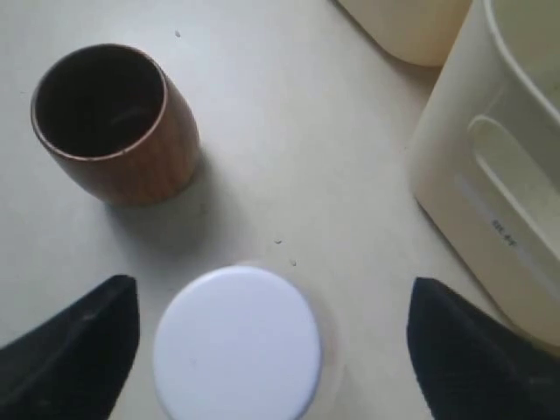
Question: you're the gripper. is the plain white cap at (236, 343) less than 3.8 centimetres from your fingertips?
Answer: Yes.

